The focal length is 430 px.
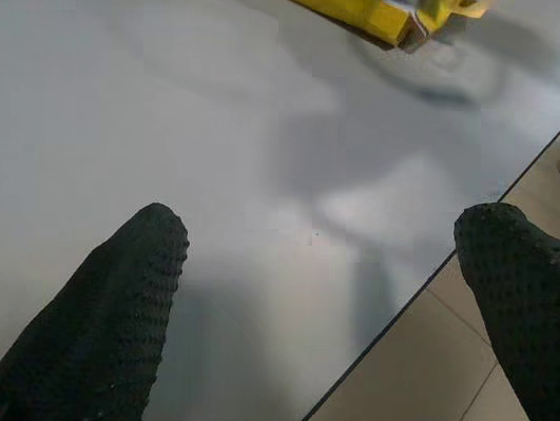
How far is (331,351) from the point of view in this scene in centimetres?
14.1

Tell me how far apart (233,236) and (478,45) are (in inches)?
9.24

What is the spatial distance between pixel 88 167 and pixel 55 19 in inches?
4.17

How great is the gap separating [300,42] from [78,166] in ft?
0.480

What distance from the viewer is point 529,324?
7.2cm

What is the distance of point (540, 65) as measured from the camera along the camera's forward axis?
0.289 metres

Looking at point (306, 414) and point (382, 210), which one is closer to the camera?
point (306, 414)

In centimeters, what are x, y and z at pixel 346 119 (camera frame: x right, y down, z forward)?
(3.3, -4.5, 21.2)

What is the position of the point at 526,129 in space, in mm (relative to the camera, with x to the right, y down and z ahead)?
(140, -46, 239)

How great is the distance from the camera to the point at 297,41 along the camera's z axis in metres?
0.248

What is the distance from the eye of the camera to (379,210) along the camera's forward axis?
18.1 centimetres

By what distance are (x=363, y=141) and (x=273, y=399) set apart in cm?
12.4

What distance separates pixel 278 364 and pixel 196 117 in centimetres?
11.3

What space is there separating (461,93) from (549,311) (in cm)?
21.0

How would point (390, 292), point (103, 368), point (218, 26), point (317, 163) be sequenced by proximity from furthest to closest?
point (218, 26) → point (317, 163) → point (390, 292) → point (103, 368)

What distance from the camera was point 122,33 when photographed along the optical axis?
22.0 cm

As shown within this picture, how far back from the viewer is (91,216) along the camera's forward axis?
0.153 meters

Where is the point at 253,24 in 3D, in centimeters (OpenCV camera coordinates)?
(-1.6, -11.0, 24.9)

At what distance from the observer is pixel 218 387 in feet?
0.418

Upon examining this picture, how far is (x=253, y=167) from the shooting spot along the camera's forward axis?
0.181 m

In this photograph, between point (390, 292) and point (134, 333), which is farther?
point (390, 292)

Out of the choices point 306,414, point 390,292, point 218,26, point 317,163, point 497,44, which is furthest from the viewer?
point 497,44
